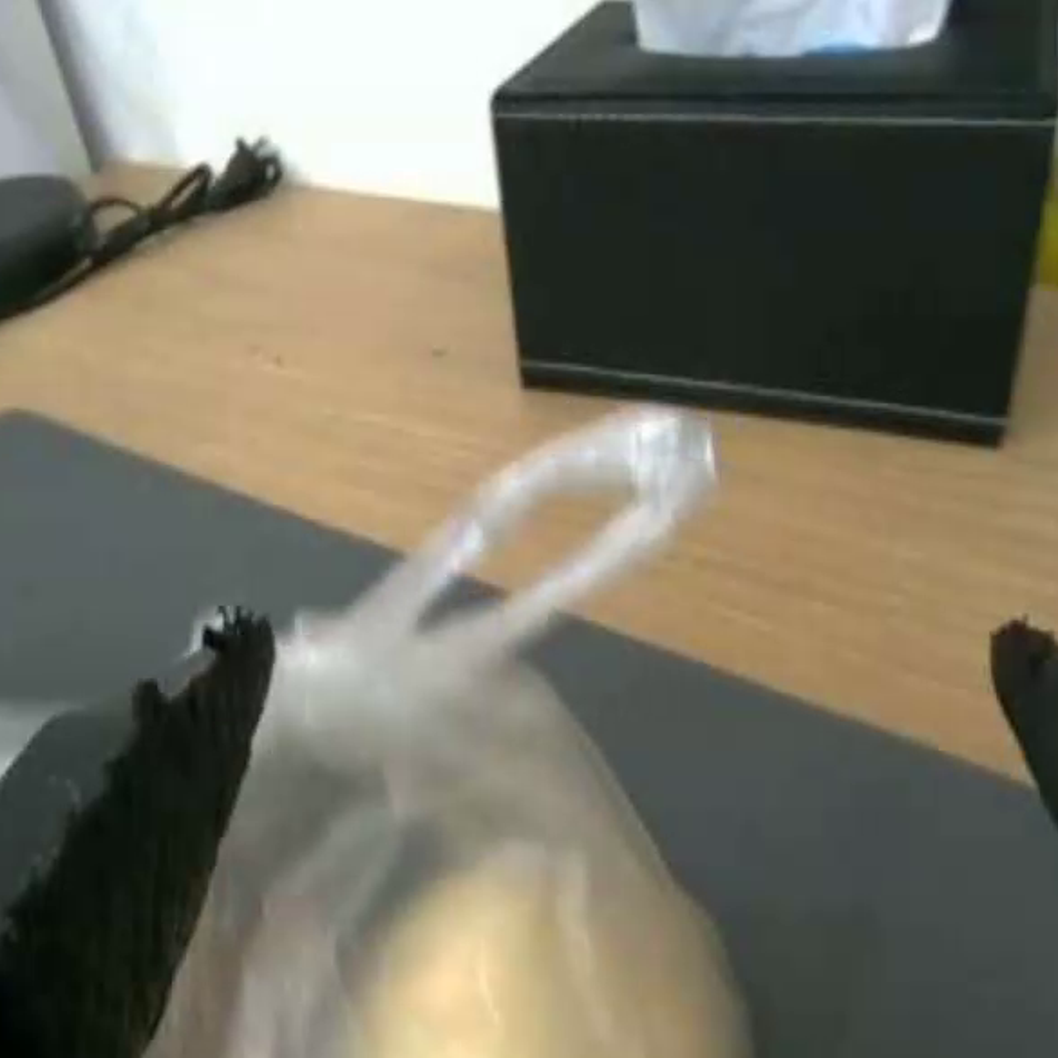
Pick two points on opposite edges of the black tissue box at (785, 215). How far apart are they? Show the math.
Real size ~ 16.9 cm
Edge pixels: (503, 211), (1038, 220)
Apparent size = sqrt((1038 - 503)**2 + (220 - 211)**2) = 535 px
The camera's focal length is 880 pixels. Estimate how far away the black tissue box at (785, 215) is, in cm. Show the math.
Distance from the camera = focal length * real size / apparent size = 880 * 16.9 / 535 = 27.8 cm
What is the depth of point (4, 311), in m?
0.461
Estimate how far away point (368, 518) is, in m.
0.300
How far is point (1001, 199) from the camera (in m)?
0.252
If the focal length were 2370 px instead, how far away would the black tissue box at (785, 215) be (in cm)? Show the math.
Distance from the camera = focal length * real size / apparent size = 2370 * 16.9 / 535 = 74.9 cm
